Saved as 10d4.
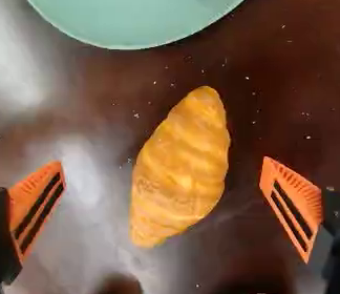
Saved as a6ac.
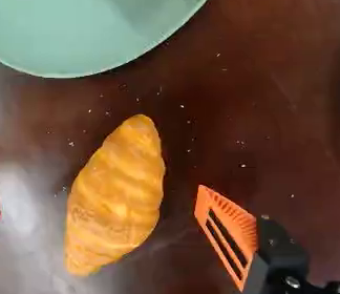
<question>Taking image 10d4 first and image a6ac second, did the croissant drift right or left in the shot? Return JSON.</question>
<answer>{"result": "left"}</answer>
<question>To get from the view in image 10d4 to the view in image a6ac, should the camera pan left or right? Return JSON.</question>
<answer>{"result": "right"}</answer>
